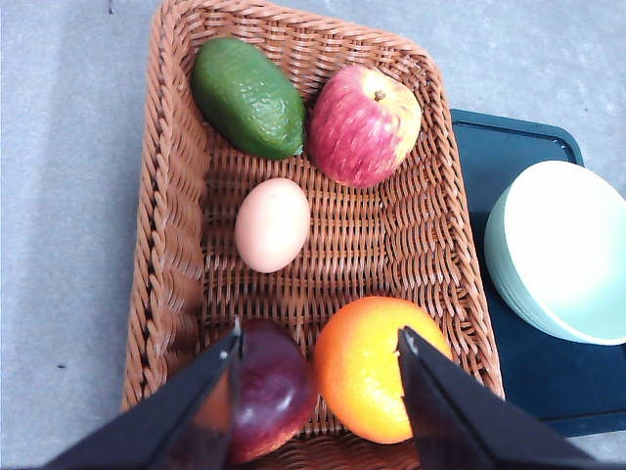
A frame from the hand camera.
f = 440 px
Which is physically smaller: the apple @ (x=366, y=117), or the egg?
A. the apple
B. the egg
B
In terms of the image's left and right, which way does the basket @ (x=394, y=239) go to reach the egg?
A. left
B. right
A
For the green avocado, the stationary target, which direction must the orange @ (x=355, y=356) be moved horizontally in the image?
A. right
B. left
B
